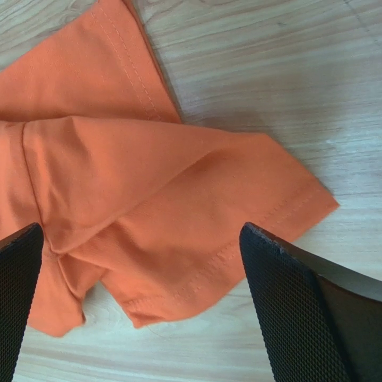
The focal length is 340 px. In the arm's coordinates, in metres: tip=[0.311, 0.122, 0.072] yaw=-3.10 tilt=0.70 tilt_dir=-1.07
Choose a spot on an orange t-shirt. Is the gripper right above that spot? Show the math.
Orange t-shirt: at (128, 175)
Spot straight below the gripper: (173, 200)
Error right in the picture ≈ -0.023 m
Error up in the picture ≈ 0.014 m
Picture right, in the arm's axes = (cos(yaw), sin(yaw)) = (cos(-3.10), sin(-3.10)) = (-0.999, -0.042)
Picture up, in the arm's axes = (-sin(yaw), cos(yaw)) = (0.042, -0.999)
Move = error right * picture right + error up * picture up = -0.023 * (-0.999, -0.042) + 0.014 * (0.042, -0.999) = (0.024, -0.013) m
Target = tip + move = (0.311, 0.122) + (0.024, -0.013) = (0.335, 0.109) m
Distance to move = sqrt(0.024^2 + (-0.013)^2) = 0.027 m
Lined up (within 0.02 m)? 0.027 >= 0.02, so no
